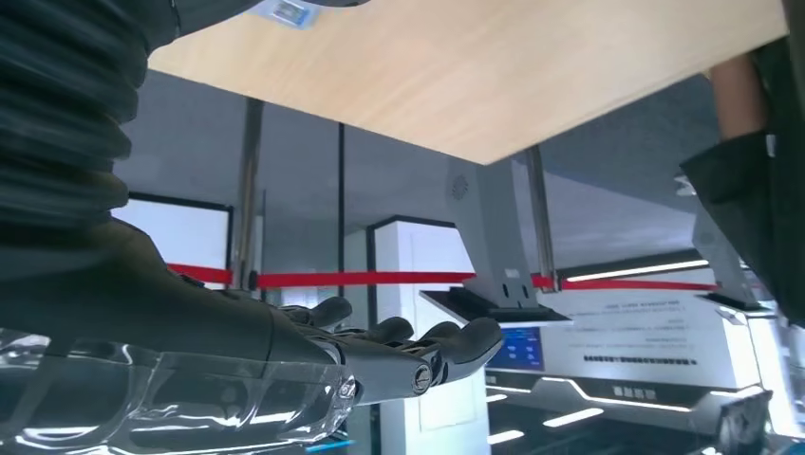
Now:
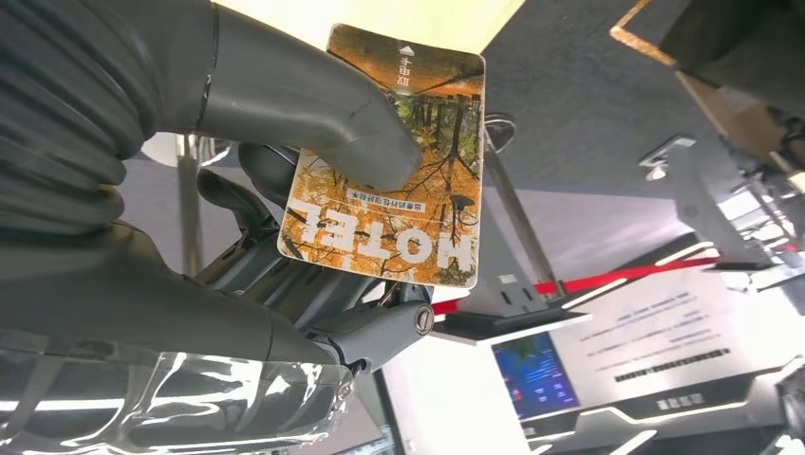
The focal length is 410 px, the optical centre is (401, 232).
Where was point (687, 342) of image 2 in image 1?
[661, 345]
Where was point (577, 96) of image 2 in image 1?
[634, 106]
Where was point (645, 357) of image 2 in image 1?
[617, 347]
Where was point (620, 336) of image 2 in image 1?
[601, 322]
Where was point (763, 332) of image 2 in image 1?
[733, 356]
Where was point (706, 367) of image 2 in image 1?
[669, 370]
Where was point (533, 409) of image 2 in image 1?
[500, 362]
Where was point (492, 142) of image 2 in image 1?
hidden
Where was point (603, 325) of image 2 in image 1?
[589, 308]
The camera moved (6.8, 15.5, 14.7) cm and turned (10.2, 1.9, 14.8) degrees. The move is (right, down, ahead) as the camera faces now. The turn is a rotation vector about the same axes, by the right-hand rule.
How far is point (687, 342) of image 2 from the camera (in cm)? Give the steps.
Match in image 1: (661, 345)
Lens distortion: small
With the camera's turn undone = (661, 345) rotated by (-10.2, -1.9, -14.8) degrees = (685, 351)
Shift in y = 351 − 342 = 9 px, too small to triangulate
Depth ≈ 570.5 cm
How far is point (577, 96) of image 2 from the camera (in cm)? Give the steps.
Match in image 1: (634, 106)
Lens distortion: small
With the camera's turn undone = (634, 106) rotated by (-10.2, -1.9, -14.8) degrees = (578, 134)
Shift in y = 134 − 96 = 38 px
Pixels from centre = 134 − 232 = -98 px
Depth = (focal length × move down − pixels from centre × move ahead) / shift = (410 × 15.5 − (-98) × 14.7) / 38 = (6355 − (-1440.6)) / 38 = 7795.6 / 38 = 205.1 cm
